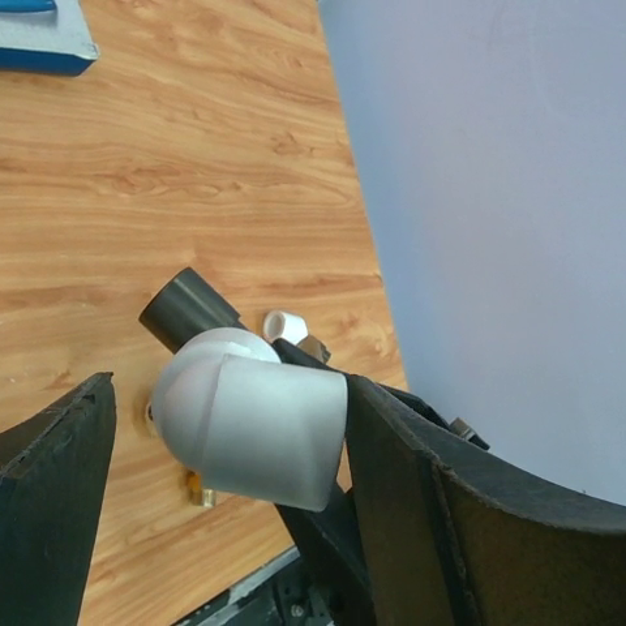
Operator: How far do I need to slide sideways to line up with the white fitting at (249, 411), in inches?
Robot: right 0.2 inches
